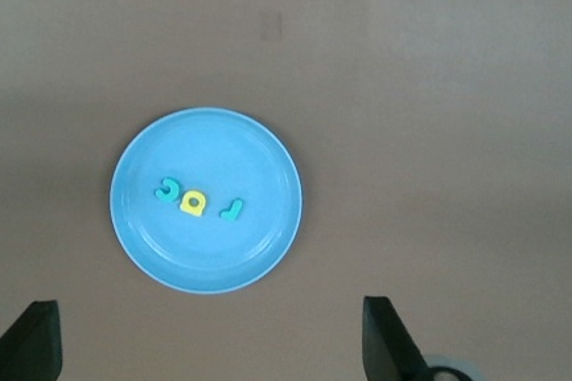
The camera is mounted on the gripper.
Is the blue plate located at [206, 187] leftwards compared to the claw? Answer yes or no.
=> Yes.
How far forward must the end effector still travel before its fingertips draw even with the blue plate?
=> 0.383 metres.
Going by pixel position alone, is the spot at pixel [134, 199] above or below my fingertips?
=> Above.
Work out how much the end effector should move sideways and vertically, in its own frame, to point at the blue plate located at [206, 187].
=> 0.034 metres left and 0.047 metres down.
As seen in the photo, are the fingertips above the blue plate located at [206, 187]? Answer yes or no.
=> No.
